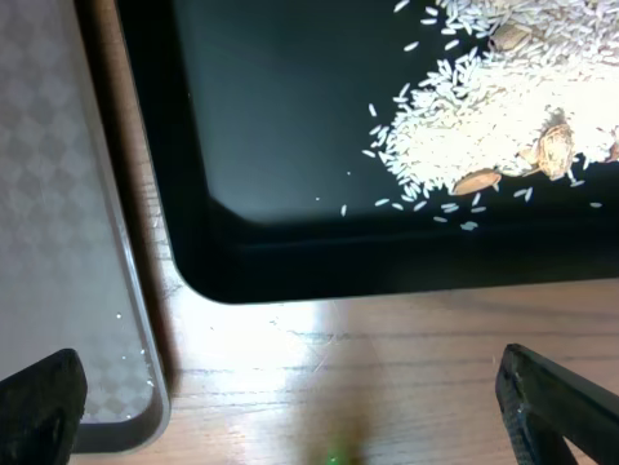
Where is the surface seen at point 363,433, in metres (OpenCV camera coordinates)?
(0.035, 0.132, 0.279)

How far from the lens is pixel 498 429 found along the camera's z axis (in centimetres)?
27.9

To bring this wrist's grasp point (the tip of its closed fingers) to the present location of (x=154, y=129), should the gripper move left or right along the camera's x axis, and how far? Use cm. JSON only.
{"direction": "left", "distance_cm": 5.6}

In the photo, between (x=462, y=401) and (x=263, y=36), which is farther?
(x=462, y=401)

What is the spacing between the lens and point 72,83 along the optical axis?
0.187 metres

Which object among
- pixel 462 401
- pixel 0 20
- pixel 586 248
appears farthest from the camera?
pixel 462 401

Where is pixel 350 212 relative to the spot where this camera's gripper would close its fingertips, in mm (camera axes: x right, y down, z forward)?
(27, -45, 119)

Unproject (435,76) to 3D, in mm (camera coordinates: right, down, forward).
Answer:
(56, -69, 189)

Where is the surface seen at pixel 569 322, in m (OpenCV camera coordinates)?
(0.147, 0.051, 0.246)

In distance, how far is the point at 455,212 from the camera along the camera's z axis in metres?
0.215

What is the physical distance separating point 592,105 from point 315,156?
0.125 meters

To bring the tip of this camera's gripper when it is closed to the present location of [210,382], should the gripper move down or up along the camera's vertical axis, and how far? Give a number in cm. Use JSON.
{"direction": "down", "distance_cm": 6.0}

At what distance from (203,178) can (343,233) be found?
77mm

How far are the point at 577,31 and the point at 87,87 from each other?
0.709 ft

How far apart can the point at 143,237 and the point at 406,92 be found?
0.151m

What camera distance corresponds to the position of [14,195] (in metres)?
0.207

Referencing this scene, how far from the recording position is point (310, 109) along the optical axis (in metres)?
0.194

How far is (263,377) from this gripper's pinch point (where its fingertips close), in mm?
176

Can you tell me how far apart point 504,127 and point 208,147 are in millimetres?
137

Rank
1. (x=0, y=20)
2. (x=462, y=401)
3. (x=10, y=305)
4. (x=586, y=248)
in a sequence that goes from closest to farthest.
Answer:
(x=0, y=20) → (x=586, y=248) → (x=10, y=305) → (x=462, y=401)

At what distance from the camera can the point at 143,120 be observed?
0.512 feet

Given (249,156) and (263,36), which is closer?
(263,36)

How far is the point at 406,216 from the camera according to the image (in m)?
0.215

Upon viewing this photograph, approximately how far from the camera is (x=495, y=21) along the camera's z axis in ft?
0.589

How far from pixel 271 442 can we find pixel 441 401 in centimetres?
11.5

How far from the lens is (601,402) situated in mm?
70

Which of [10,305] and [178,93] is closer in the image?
[178,93]
